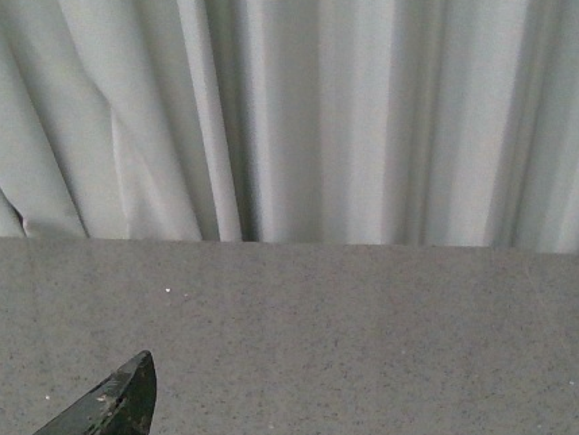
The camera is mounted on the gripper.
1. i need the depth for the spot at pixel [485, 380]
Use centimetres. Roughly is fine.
47 cm
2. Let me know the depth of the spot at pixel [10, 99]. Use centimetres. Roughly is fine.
63 cm
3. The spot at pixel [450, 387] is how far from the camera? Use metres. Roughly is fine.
0.46 m
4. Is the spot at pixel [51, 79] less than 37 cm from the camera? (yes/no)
No
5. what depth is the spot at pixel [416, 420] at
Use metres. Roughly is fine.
0.43 m
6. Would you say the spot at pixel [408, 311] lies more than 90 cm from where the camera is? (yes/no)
No
